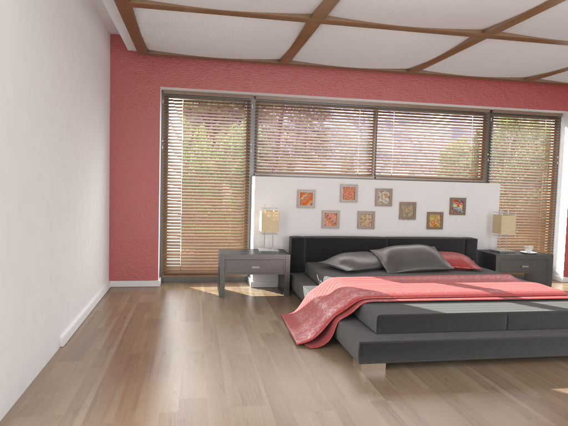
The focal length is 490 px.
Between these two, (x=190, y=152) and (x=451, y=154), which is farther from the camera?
(x=451, y=154)

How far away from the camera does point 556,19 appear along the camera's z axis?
138 inches

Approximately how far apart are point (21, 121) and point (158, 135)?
2.68 m

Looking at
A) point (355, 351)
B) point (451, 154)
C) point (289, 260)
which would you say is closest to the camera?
point (355, 351)

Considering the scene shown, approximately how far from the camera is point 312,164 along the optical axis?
5635 millimetres

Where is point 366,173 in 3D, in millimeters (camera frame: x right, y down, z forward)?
(976, -470, 5830)

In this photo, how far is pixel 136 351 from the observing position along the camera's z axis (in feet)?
10.7

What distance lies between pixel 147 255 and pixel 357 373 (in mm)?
2973

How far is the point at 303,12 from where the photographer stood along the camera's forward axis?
360 centimetres

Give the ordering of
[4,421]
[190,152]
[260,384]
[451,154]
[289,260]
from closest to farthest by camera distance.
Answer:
[4,421]
[260,384]
[289,260]
[190,152]
[451,154]

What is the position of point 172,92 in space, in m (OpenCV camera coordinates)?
(-1.20, -1.30, 5.30)

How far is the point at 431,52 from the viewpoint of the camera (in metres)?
4.47

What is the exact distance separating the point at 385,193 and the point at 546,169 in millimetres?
2275

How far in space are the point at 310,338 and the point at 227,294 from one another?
1.67 metres

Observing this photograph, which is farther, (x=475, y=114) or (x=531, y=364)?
(x=475, y=114)

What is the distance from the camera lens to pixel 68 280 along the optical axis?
3.49 m

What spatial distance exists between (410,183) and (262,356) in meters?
3.11

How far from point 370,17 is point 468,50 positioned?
131cm

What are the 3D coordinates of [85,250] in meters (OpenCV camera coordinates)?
(-1.62, 0.31, 4.02)

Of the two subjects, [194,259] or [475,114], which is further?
[475,114]

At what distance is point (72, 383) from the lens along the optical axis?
2.72 metres

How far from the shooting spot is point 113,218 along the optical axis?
16.8 ft

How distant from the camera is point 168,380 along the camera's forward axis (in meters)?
2.79
